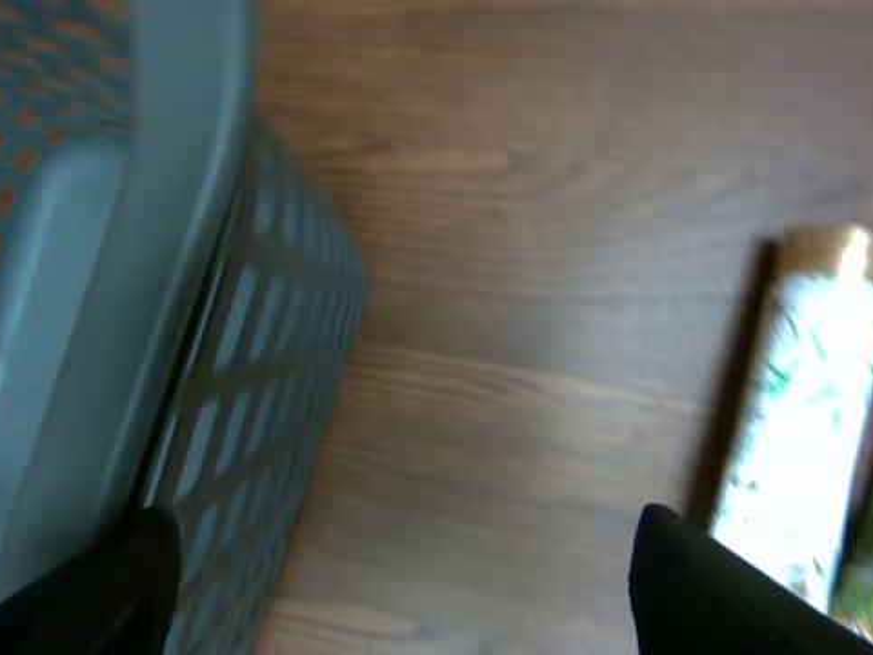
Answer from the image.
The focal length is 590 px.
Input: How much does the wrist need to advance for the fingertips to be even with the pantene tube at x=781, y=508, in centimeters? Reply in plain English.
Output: Ignoring sideways offset, the pantene tube at x=781, y=508 is ahead of the fingertips along the gripper's pointing direction by 14.1 cm.
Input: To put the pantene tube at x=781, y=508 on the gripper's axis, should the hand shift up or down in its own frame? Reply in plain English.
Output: For pointing at the pantene tube at x=781, y=508, the required vertical shift in the gripper's frame is down.
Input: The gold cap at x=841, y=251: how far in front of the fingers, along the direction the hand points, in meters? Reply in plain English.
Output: Only counting the approach direction, the gold cap at x=841, y=251 is forward of the fingertip plane by 0.192 m.
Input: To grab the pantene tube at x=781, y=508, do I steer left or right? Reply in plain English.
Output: To reach the pantene tube at x=781, y=508, the hand has to go right.
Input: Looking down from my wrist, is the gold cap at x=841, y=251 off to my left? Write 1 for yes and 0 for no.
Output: 0
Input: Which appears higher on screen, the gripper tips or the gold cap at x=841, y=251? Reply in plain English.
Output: In the image, the gold cap at x=841, y=251 appears higher than the gripper tips.
